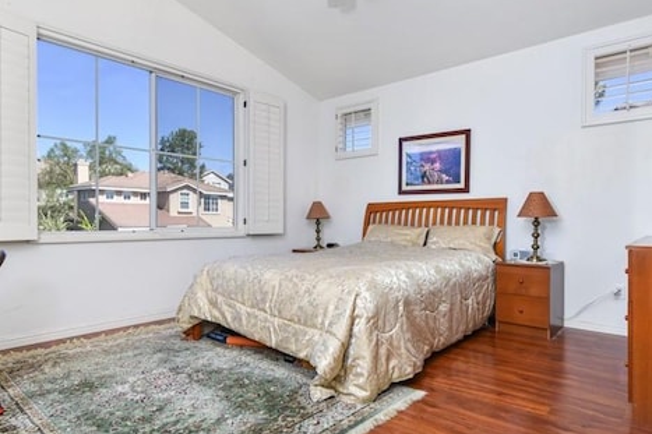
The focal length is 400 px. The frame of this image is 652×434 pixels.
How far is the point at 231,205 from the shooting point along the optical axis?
4.65 meters

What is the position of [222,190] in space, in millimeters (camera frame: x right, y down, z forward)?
(-1144, -296, 4579)

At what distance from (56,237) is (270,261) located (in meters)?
1.80

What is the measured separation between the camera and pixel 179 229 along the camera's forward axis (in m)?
4.16

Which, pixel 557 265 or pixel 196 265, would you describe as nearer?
pixel 557 265

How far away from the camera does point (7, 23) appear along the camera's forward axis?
3054mm

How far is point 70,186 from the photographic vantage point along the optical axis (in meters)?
3.53

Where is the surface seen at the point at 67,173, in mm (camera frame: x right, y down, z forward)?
(-2162, -363, 3512)

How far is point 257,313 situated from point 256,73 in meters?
3.15

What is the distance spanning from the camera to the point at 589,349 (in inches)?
112

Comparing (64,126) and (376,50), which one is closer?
(64,126)

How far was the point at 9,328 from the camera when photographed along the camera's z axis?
3.11 metres

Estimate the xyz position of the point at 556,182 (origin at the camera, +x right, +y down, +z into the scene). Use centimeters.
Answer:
(211, -32, 358)

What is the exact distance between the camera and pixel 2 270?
3098mm

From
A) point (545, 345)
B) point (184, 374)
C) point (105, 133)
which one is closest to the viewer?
point (184, 374)

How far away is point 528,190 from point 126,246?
377 centimetres

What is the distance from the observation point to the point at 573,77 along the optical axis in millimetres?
3501

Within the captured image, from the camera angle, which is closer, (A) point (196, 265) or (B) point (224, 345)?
(B) point (224, 345)

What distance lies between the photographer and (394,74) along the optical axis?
15.1 ft

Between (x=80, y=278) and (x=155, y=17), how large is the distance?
98.4 inches

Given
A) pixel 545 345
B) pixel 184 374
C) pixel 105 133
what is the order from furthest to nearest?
pixel 105 133 > pixel 545 345 > pixel 184 374

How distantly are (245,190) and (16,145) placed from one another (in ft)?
6.85

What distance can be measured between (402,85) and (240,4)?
1.93 meters
